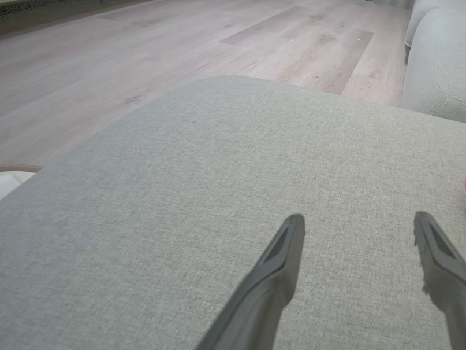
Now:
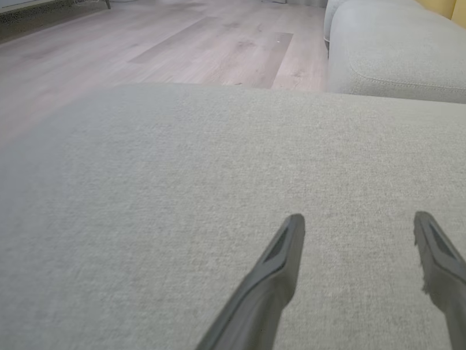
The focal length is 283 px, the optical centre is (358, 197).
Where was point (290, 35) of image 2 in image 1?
[370, 34]
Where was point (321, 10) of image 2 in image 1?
[405, 11]
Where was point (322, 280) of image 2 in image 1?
[412, 337]
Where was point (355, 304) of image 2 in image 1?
out of view
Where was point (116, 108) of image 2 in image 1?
[223, 102]
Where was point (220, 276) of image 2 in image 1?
[314, 308]
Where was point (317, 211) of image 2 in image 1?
[410, 255]
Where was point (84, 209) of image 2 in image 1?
[194, 207]
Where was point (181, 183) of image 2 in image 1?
[281, 196]
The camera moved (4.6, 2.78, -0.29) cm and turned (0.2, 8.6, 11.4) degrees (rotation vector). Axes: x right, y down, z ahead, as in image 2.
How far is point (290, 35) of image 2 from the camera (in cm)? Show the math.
Same point in image 1: (370, 34)
Lens distortion: small
Corrected for the turn = (370, 34) rotated by (-0.2, -8.6, -11.4) degrees = (295, 38)
Disparity in x = 295 − 290 = 5 px, too small to triangulate
Depth by eye ≈ 212.0 cm
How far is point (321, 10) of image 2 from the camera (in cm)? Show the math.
Same point in image 1: (405, 11)
Lens distortion: small
Corrected for the turn = (405, 11) rotated by (-0.2, -8.6, -11.4) degrees = (325, 12)
Disparity in x = 325 − 321 = 4 px, too small to triangulate
Depth by eye ≈ 314.2 cm
